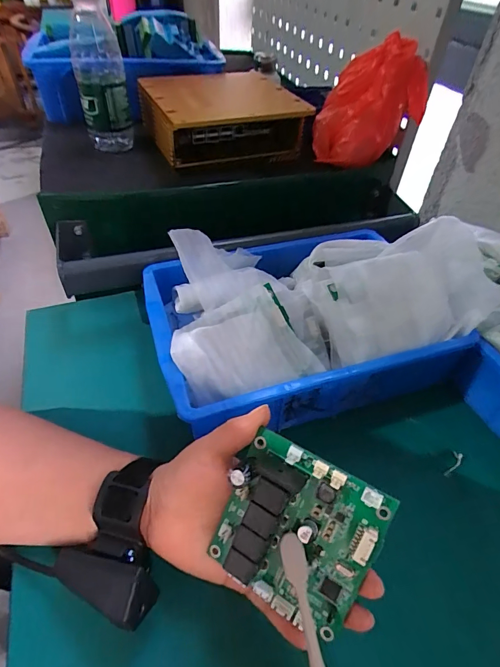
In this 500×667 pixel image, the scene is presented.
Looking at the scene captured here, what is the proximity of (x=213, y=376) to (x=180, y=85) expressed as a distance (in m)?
0.42

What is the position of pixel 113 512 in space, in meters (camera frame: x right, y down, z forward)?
(-0.092, 0.120, 0.258)

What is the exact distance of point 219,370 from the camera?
12.45 inches

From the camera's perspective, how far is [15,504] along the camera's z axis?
272 mm

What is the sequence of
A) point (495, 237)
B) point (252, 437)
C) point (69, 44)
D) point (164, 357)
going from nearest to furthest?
point (252, 437) → point (164, 357) → point (495, 237) → point (69, 44)

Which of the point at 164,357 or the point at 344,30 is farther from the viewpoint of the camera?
the point at 344,30

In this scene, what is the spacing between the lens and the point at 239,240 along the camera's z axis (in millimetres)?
445

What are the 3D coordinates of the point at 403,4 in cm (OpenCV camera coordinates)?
(18.5, -39.6, 46.3)

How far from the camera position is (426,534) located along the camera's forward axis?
0.33 meters

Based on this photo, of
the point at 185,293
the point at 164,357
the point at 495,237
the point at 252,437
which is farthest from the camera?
the point at 495,237

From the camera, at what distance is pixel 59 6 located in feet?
6.23

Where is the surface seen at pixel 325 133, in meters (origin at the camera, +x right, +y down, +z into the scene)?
(0.095, -0.250, 0.480)

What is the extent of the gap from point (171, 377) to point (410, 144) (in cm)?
45.5

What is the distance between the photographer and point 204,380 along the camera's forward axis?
1.031 ft

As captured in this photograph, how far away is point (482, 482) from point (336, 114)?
1.417 ft

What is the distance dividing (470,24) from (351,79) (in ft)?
1.35

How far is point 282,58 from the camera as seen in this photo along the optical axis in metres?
0.76

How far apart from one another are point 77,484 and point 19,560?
0.08 m

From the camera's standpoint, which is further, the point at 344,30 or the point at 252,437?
the point at 344,30

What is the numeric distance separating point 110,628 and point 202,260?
0.959ft

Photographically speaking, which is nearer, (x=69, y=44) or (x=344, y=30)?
(x=69, y=44)

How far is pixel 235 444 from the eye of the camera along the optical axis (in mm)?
244

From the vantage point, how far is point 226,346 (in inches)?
12.58
